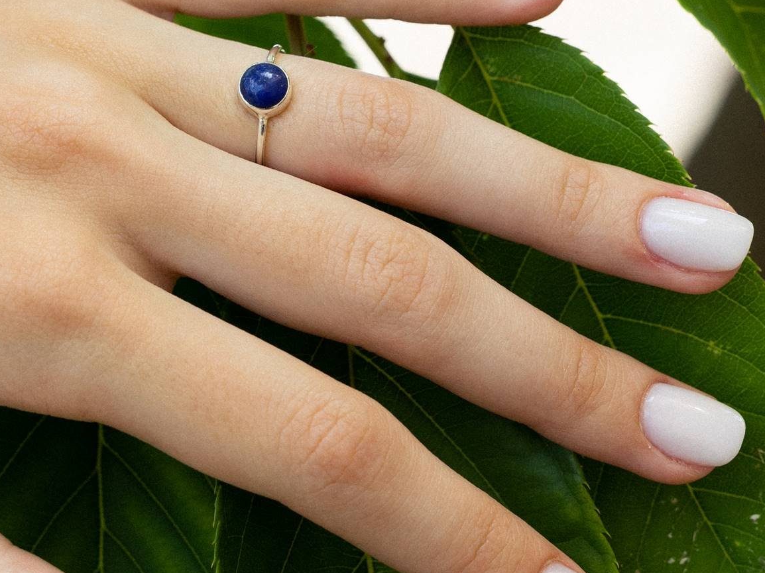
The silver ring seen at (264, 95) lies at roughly 26.3 cm from the camera.
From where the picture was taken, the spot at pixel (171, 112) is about 26.8 cm away.
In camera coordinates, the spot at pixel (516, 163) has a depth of 26.2 cm.
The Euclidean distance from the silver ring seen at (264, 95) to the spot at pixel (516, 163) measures 3.5 cm.
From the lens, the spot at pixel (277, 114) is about 26.5 cm away.
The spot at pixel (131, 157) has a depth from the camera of 25.8 cm.
